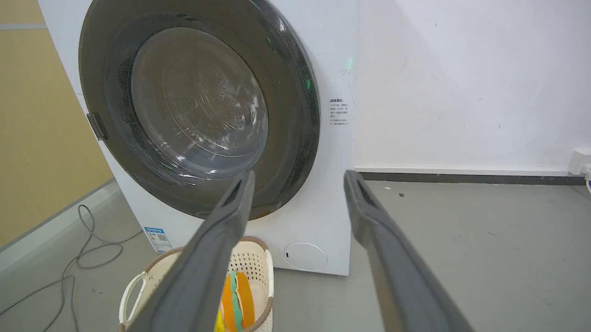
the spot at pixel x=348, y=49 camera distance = 351 mm
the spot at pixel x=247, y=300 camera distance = 528 mm
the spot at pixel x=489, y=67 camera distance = 750 mm
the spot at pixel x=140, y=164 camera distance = 523 mm
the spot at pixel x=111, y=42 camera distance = 400 mm
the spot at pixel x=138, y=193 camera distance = 612 mm
